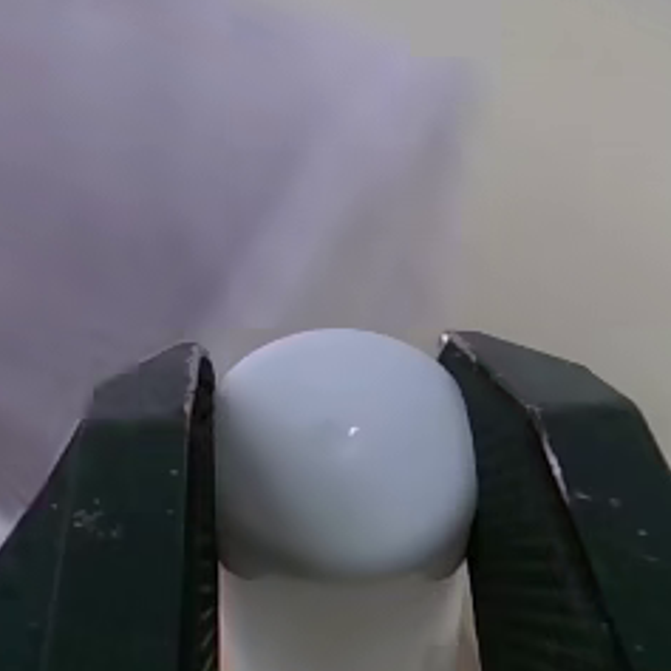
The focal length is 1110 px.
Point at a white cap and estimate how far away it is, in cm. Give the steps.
Position in the image: (346, 454)
Opposite edges: (345, 329), (345, 578)
Span in pixels = 578 - 329 = 249 px
Real span: about 2.0 cm
Depth = focal length * real span / span in pixels = 1110 * 2.0 / 249 = 8.9 cm
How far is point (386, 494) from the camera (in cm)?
8.3
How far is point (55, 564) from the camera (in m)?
0.066
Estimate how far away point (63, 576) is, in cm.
6.5
